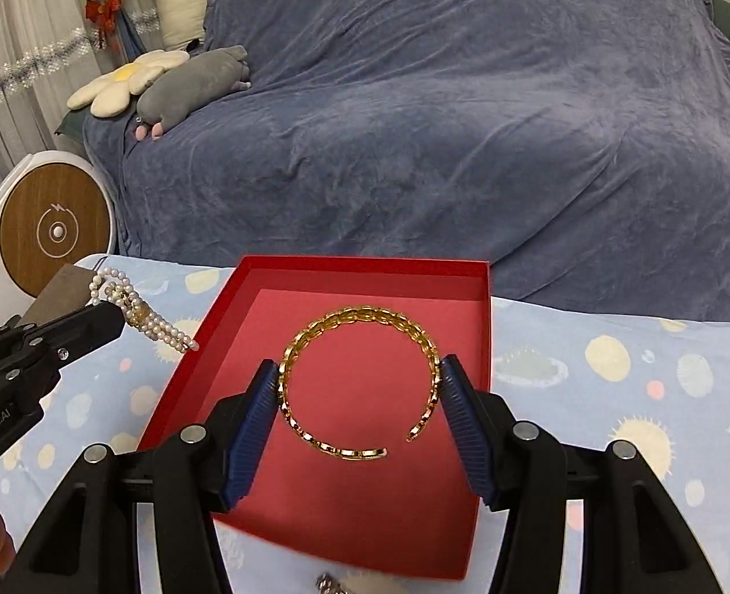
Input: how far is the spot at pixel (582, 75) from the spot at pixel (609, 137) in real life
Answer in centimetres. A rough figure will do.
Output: 30 centimetres
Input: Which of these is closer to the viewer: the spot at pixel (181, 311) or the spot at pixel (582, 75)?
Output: the spot at pixel (181, 311)
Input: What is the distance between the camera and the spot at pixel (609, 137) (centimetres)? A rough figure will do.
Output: 53 centimetres
